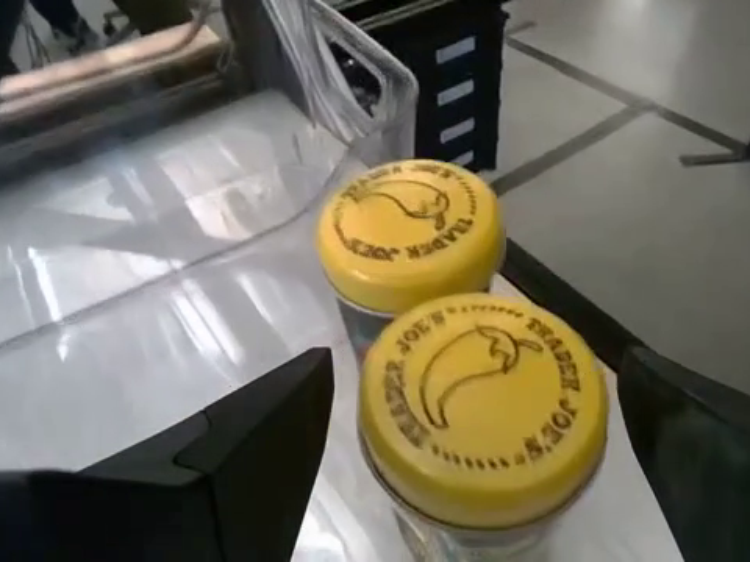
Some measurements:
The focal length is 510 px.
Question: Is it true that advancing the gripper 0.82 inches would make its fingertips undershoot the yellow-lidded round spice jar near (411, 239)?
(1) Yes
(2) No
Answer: 1

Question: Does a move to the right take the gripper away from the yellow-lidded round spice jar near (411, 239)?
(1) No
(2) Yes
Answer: 2

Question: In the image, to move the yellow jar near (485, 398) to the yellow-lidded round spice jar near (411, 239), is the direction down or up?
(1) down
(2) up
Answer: 2

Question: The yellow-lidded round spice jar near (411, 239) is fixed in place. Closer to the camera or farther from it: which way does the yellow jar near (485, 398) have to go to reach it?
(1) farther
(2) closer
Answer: 1

